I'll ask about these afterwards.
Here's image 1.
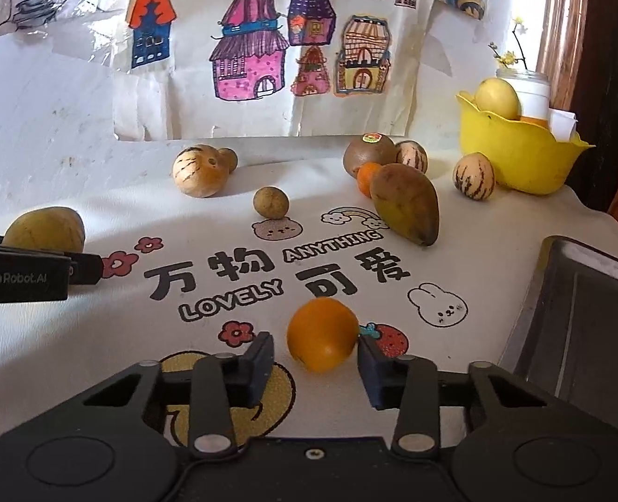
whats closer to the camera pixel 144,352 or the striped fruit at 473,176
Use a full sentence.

Of pixel 144,352 and the striped fruit at 473,176, nearest the camera position is pixel 144,352.

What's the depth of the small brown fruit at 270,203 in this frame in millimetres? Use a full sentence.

The estimated depth of the small brown fruit at 270,203 from the camera is 270 millimeters.

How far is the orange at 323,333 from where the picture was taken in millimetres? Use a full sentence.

The camera is separated from the orange at 323,333 by 133 millimeters.

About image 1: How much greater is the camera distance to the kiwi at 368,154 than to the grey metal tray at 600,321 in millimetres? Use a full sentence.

The depth offset of the kiwi at 368,154 relative to the grey metal tray at 600,321 is 143 millimeters.

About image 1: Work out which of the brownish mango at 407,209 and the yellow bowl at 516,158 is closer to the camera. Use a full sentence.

When the brownish mango at 407,209 and the yellow bowl at 516,158 are compared by distance to the camera, the closer is the brownish mango.

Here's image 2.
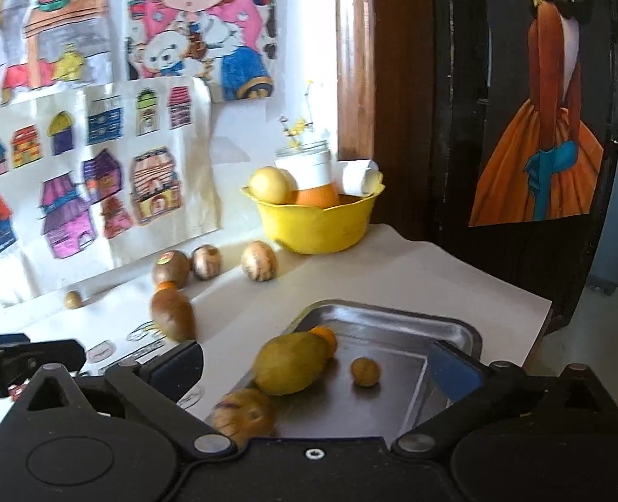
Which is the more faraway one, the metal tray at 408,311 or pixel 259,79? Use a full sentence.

Measured from the camera, the farther of the metal tray at 408,311 and pixel 259,79 is pixel 259,79.

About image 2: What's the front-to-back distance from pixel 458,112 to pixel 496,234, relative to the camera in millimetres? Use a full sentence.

The camera's distance to pixel 496,234 is greater than its distance to pixel 458,112 by 185 millimeters.

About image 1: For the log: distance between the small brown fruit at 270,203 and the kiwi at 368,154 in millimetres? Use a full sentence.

The distance of the small brown fruit at 270,203 from the kiwi at 368,154 is about 131 millimeters.

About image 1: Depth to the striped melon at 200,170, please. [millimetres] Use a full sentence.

The striped melon at 200,170 lies at roughly 279 millimeters from the camera.

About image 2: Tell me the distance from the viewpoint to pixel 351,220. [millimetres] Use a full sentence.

From where the picture was taken, pixel 351,220 is about 487 millimeters away.

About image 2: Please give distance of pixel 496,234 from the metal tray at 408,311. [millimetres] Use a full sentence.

distance from pixel 496,234 to the metal tray at 408,311 is roughly 633 millimeters

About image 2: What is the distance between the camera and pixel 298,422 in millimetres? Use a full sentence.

The depth of pixel 298,422 is 275 millimeters.

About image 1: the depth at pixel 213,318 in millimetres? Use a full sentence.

Measured from the camera, pixel 213,318 is 186 millimeters away.

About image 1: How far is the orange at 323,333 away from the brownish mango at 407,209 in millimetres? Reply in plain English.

Straight-line distance, the orange at 323,333 to the brownish mango at 407,209: 156 millimeters.

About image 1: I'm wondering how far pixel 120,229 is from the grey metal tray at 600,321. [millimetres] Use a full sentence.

Measured in 3D, the distance from the grey metal tray at 600,321 to pixel 120,229 is 390 millimeters.

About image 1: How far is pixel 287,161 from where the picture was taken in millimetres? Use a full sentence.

The camera is separated from pixel 287,161 by 393 millimeters.

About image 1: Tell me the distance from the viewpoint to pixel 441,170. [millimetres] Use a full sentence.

The estimated depth of pixel 441,170 from the camera is 434 millimeters.

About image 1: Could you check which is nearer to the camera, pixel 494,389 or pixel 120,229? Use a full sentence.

Between pixel 494,389 and pixel 120,229, the one closer to the camera is pixel 494,389.

